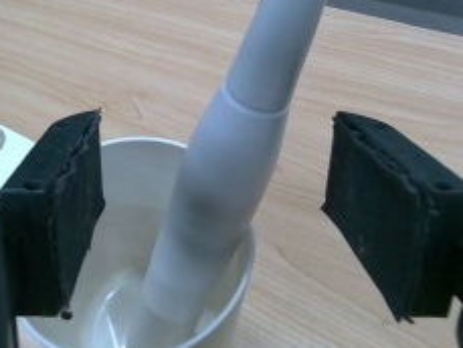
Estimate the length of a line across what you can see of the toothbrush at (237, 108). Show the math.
Actual span ≈ 1.7 cm
Edges: (211, 99), (283, 125)
Apparent span = √((283 − 211)² + (125 − 99)²) = 77 px
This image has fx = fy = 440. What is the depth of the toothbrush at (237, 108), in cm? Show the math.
Depth = focal length × actual span ÷ apparent span = 440 × 1.7 ÷ 77 = 9.7 cm
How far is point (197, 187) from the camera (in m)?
0.108
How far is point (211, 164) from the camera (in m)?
0.102
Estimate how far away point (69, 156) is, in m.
0.081
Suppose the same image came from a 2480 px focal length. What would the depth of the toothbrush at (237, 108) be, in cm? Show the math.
Depth = focal length × actual span ÷ apparent span = 2480 × 1.7 ÷ 77 = 54.8 cm
